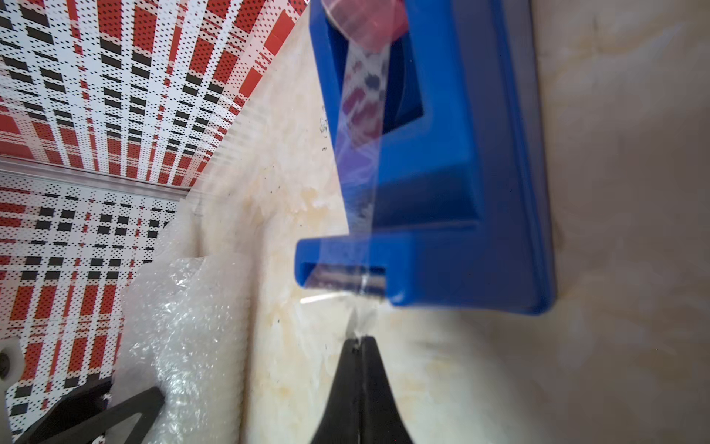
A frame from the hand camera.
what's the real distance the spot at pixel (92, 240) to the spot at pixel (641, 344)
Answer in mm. My estimate is 969mm.
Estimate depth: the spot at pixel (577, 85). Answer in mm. The depth is 84mm.
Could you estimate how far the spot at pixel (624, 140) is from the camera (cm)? About 7.4cm.
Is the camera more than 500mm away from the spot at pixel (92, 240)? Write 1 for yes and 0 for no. 1
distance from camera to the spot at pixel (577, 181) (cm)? That's 8.1cm.
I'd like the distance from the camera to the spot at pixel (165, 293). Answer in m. Approximately 0.221m.
